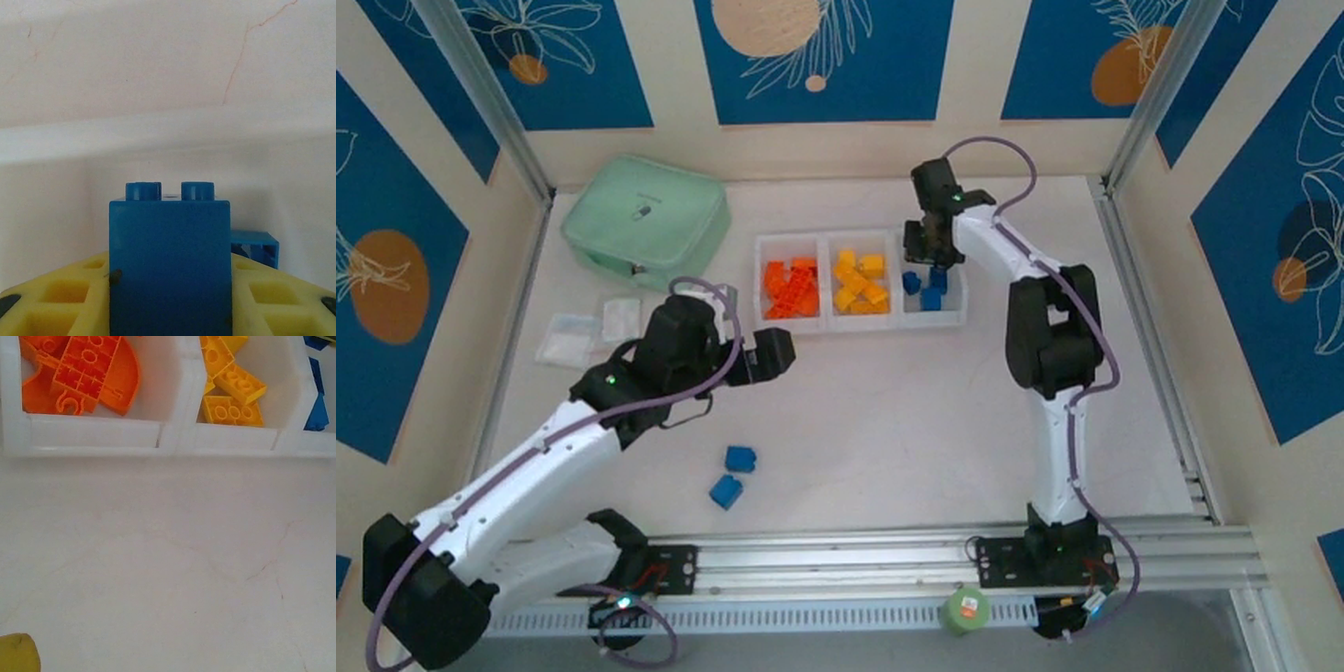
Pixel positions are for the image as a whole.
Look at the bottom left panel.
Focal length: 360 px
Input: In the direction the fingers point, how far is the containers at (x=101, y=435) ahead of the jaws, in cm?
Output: 17.9 centimetres
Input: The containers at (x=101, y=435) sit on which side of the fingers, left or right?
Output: left
